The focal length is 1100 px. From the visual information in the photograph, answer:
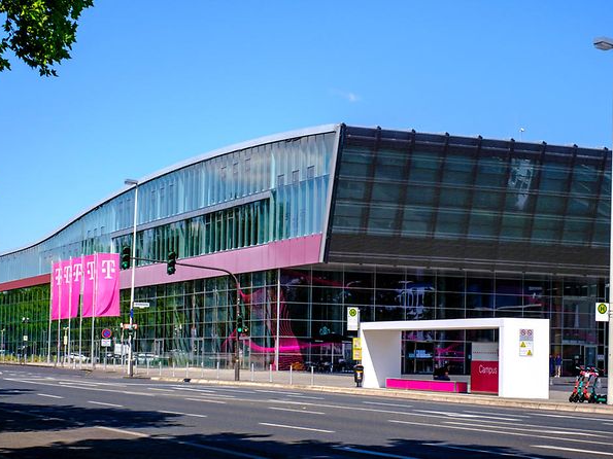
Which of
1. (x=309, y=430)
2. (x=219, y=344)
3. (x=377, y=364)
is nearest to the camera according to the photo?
(x=309, y=430)

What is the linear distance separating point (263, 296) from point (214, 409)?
4216 centimetres

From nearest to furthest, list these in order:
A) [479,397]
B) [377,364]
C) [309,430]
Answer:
[309,430]
[479,397]
[377,364]

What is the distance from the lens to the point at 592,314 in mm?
77698

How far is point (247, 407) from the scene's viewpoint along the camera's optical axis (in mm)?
30472

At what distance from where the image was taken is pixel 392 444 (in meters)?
18.4

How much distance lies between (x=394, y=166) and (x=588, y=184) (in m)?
13.4

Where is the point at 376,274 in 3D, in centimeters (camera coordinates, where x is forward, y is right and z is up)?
(7042, 446, -286)

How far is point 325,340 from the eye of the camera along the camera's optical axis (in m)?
70.1

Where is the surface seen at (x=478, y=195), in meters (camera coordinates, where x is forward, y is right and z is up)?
(66.99, 10.41, 2.09)

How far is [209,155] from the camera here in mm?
78433

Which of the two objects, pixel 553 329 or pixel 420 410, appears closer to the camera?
pixel 420 410

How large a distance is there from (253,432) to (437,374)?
28.1 meters

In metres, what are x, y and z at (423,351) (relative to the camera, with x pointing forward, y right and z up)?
(70.05, 7.44, -7.73)

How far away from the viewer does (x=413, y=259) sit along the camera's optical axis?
6784 cm

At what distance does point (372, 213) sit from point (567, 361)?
842 inches

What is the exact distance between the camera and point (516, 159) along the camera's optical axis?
6660 cm

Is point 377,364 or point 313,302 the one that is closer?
point 377,364

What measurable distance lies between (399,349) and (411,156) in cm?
1883

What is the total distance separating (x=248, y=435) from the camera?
19.9 m

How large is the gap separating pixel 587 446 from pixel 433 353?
5156cm

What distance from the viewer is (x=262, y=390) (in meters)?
47.1

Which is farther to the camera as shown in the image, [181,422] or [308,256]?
[308,256]
